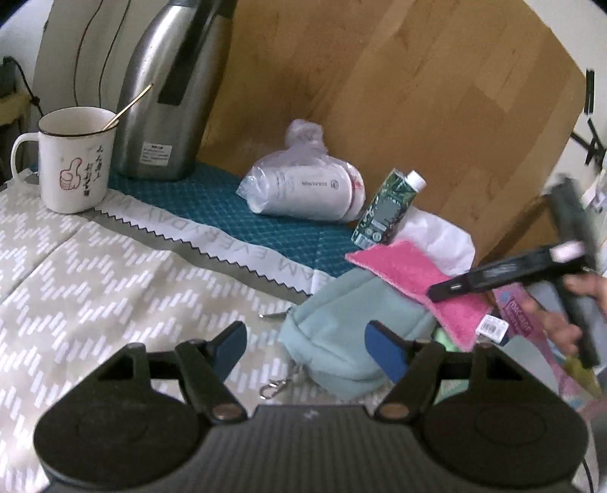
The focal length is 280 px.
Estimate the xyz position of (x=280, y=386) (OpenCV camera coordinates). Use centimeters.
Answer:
(-2.1, 8.9, 18.3)

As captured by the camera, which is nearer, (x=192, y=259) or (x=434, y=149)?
(x=192, y=259)

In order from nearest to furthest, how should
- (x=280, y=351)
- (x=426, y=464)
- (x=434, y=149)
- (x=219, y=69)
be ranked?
(x=426, y=464) → (x=280, y=351) → (x=219, y=69) → (x=434, y=149)

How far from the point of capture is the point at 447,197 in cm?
46.0

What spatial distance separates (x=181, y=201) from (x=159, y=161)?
0.193 ft

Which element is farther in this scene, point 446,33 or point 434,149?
point 434,149

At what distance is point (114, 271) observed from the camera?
184 mm

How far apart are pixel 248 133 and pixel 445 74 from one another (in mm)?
328

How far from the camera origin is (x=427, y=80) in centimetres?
34.2

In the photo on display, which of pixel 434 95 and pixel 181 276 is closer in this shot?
pixel 181 276

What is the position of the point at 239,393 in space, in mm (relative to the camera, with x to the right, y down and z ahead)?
(-47, 89, 167)

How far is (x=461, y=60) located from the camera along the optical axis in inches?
12.21

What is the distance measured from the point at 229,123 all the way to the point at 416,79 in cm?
29.9

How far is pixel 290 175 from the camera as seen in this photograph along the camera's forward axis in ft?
1.079

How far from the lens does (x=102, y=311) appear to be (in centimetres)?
15.6

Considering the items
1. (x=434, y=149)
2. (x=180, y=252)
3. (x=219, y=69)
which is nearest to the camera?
(x=180, y=252)

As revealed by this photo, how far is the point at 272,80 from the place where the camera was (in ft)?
1.176

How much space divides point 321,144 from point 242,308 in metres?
0.274

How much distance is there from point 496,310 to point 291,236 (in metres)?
0.433

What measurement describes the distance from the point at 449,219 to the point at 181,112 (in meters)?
0.475

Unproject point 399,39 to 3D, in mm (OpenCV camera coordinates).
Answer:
(131, -323, 307)

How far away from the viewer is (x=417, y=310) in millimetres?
252

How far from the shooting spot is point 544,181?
0.412 meters
